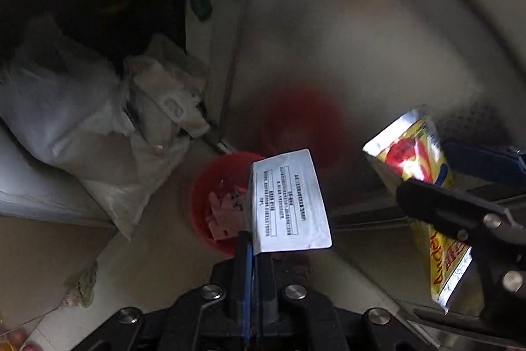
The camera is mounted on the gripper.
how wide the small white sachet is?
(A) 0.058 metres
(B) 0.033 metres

B

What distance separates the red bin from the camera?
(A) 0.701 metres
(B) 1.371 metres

A

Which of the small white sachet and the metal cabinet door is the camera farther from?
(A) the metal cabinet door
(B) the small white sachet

A

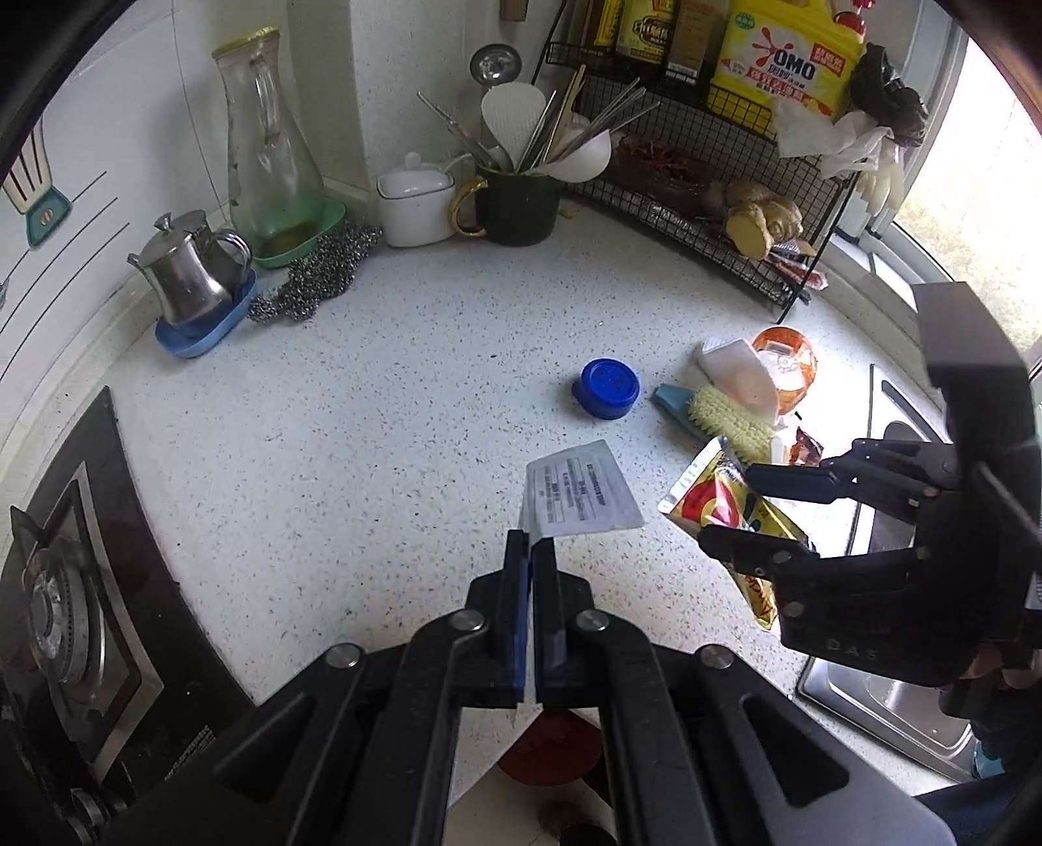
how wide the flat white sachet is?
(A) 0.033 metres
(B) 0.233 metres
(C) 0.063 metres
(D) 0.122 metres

A

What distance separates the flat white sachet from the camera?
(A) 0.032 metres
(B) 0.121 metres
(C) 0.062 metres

B

